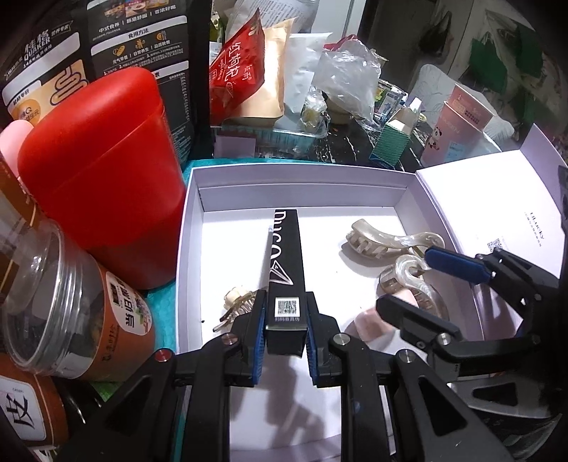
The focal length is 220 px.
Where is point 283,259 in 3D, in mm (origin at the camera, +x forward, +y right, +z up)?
(120, 0, -11)

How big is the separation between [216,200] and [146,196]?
3.50 inches

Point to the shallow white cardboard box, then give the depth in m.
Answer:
[302, 172], 0.180 m

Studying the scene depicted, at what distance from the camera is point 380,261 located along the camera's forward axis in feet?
0.645

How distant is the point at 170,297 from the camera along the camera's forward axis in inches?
6.31

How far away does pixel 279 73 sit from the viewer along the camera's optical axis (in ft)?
0.634

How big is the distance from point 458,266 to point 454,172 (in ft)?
0.406

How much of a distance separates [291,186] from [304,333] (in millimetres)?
134

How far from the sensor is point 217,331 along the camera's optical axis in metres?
0.148

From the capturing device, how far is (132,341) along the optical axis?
9.9 centimetres

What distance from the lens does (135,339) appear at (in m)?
0.103

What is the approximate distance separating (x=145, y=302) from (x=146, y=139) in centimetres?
11.9

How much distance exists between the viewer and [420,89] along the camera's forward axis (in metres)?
0.515

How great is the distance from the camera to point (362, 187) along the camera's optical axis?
203mm

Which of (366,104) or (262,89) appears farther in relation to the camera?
(366,104)

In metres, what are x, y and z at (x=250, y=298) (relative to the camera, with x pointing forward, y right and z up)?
(0.133, -0.020, -0.037)

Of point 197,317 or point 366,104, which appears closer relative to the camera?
point 197,317

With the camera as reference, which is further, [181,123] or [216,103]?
[216,103]

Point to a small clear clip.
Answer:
(236, 304)
